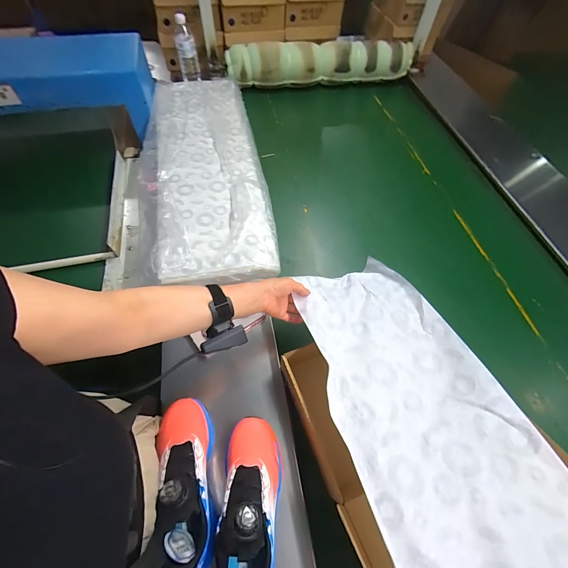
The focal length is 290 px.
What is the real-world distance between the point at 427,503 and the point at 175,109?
48.89 inches

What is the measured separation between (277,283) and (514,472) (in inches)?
16.70

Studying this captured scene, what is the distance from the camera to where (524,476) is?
0.378 metres

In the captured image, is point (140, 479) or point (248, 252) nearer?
point (140, 479)

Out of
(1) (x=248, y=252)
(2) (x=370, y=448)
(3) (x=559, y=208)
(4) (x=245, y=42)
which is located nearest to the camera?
(2) (x=370, y=448)

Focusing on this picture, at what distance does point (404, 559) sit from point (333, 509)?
0.617 feet

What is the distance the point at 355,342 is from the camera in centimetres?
52.4

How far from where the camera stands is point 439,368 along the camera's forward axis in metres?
0.489

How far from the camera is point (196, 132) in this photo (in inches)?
37.43

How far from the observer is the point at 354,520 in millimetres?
398

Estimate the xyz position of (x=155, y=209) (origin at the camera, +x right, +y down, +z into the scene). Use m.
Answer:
(-0.334, -0.195, 0.750)

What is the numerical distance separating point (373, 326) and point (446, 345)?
126 mm

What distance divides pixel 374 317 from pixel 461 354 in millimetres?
156

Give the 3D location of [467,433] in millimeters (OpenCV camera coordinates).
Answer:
(267, 217, 418)

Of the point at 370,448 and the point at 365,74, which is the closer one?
the point at 370,448

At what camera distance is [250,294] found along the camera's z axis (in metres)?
0.471

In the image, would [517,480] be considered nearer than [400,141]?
Yes

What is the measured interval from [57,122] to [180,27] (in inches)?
23.53

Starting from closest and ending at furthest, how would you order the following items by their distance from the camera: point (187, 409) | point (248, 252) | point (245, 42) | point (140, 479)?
point (140, 479) → point (187, 409) → point (248, 252) → point (245, 42)

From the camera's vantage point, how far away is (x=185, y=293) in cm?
40.8

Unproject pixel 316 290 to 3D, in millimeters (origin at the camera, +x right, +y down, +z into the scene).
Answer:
(65, 14, 568)

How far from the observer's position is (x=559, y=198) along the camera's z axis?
206.4cm

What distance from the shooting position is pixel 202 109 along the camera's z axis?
3.351 feet
